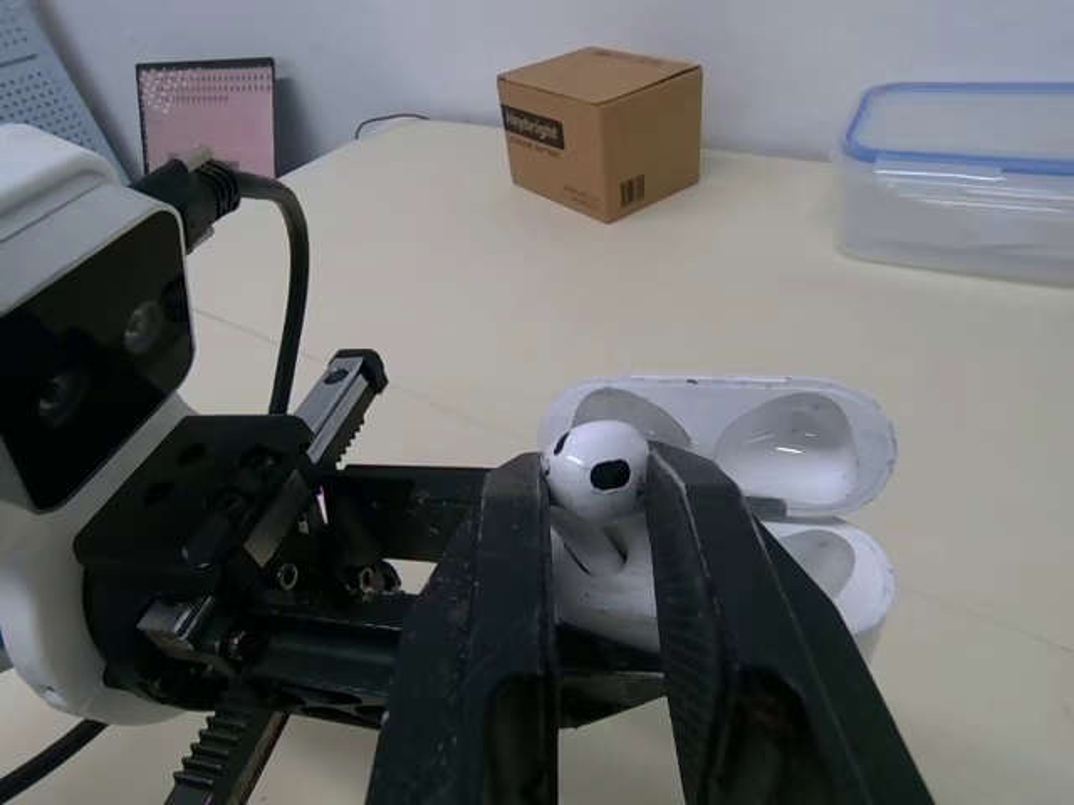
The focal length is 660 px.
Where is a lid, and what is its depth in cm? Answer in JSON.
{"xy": [808, 443], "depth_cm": 9.8}
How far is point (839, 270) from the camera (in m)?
0.429
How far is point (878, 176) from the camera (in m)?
0.396
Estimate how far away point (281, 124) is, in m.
0.950
